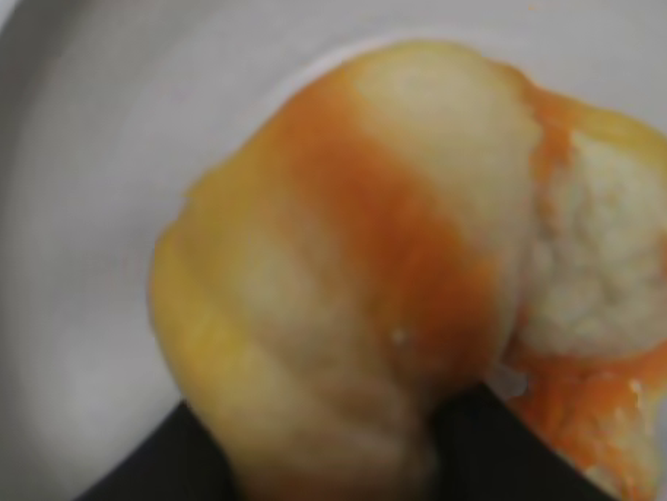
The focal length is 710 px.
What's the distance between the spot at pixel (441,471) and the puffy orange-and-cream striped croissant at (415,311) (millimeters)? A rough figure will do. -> about 21 millimetres
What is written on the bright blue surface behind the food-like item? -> The surface is grey, with no visible writing
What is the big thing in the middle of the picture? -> A puffy, bread-like item
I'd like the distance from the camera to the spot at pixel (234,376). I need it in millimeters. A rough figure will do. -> about 80 millimetres
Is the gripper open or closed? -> Its dark fingers are apart, so it is at least partly open.
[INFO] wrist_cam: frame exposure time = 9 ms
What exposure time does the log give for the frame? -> The log gives an exposure time of 9 ms.
